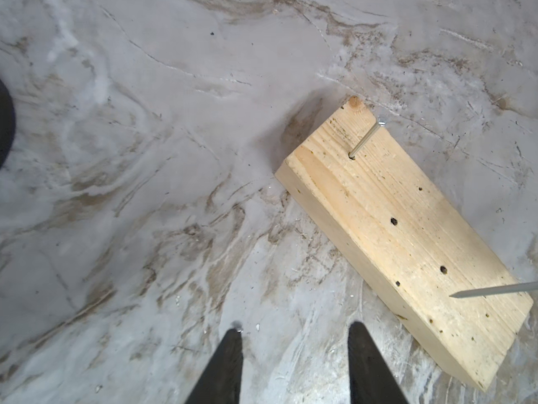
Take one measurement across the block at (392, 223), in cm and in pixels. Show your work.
Physical size: about 19.7 cm
Edges: (313, 133), (506, 354)
Size in pixels = sqrt((506 - 313)^2 + (354 - 133)^2) = 293 px
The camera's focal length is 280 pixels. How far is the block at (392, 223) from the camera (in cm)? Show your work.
Distance from the camera = focal length * physical size / size in pixels = 280 * 19.7 / 293 = 18.8 cm
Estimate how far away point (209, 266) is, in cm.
20.2
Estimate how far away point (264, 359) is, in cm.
19.7
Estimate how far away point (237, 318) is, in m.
0.198
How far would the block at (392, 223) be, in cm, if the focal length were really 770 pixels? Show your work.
Distance from the camera = focal length * physical size / size in pixels = 770 * 19.7 / 293 = 51.8 cm
